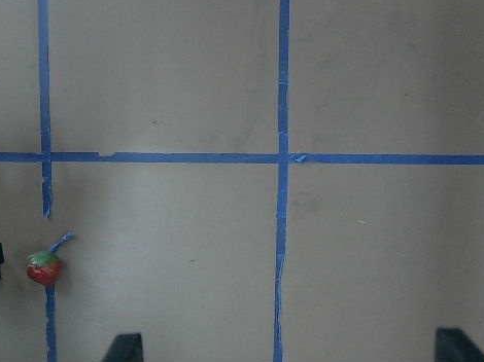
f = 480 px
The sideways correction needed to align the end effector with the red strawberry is 22.1 centimeters left.
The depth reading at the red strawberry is 47.7 centimeters.
